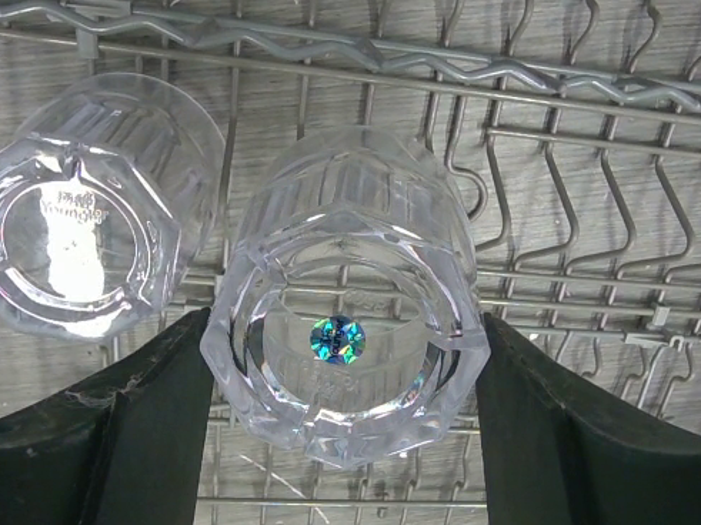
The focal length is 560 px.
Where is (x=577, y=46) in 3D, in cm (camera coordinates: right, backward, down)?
(9.9, -24.2, -9.4)

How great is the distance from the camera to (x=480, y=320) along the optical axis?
0.132m

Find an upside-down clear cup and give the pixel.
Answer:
(349, 348)

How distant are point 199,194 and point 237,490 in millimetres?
213

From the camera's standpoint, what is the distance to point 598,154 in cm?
26.9

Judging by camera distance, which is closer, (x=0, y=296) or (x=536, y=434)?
(x=536, y=434)

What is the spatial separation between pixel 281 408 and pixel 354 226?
1.90 inches

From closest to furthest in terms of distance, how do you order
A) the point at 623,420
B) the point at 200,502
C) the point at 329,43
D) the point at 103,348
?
the point at 623,420
the point at 329,43
the point at 103,348
the point at 200,502

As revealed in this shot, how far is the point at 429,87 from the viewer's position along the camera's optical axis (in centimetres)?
24.3

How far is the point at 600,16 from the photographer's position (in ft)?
0.793

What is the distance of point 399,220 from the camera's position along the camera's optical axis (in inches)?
5.17

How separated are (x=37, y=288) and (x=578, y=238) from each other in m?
0.244

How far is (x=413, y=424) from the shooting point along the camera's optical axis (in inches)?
5.43

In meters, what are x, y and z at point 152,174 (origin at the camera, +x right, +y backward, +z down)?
(-0.059, -0.166, -0.026)

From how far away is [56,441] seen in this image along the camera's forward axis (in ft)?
0.215

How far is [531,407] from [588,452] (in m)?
0.021

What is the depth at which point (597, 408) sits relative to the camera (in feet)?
0.282

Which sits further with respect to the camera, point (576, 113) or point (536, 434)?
point (576, 113)
